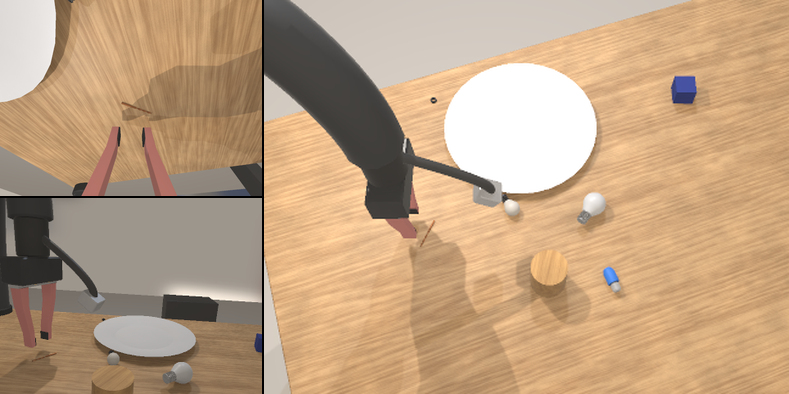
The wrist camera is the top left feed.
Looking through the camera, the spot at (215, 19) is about 10 cm away.
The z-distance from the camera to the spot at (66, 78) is 13 cm.
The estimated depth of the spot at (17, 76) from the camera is 11 cm.
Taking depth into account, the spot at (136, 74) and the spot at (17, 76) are 13 cm apart.
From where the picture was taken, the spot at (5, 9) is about 9 cm away.
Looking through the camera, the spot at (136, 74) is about 13 cm away.
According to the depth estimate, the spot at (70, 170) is 27 cm from the camera.
